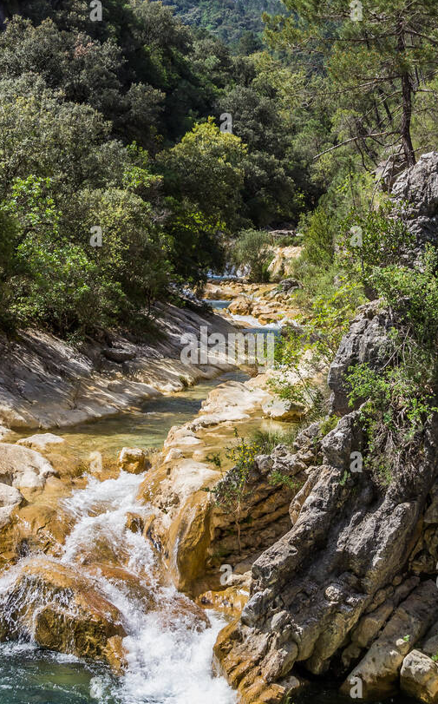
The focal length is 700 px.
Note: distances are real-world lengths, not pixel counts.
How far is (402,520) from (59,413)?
1147 centimetres

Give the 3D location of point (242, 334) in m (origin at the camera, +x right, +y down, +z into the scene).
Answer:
(1.05, -0.75, 31.32)

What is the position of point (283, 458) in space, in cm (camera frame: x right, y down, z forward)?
(101, 169, 1093)

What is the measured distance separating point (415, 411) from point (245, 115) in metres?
54.5

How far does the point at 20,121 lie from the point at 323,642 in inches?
753

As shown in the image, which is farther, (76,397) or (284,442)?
(76,397)

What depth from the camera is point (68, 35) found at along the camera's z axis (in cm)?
4025

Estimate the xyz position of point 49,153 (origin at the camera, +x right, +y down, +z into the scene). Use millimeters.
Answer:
(-5316, -6221, 22433)

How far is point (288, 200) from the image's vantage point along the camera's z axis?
58.6 metres

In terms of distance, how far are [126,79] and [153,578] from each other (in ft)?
142

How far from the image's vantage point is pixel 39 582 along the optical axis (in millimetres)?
10170

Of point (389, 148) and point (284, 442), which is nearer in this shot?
point (284, 442)

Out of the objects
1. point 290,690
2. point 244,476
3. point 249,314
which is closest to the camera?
point 290,690

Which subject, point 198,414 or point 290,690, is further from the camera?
point 198,414

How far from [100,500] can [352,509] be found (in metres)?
5.42

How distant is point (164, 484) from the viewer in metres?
12.3

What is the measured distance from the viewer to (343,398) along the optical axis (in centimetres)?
1001

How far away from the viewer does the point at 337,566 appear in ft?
29.3

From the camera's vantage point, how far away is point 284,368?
42.4ft

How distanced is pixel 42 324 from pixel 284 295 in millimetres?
19735

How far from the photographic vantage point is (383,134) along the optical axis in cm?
2151

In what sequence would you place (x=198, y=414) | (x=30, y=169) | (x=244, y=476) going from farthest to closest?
(x=30, y=169)
(x=198, y=414)
(x=244, y=476)

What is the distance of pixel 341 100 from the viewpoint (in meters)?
21.7
